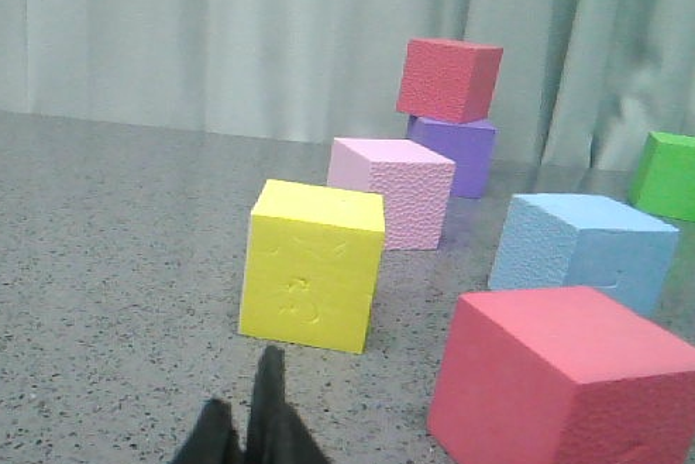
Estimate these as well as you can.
[request] Is the yellow block more than 0.1 m in width? Answer in JSON.
[reply] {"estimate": false}
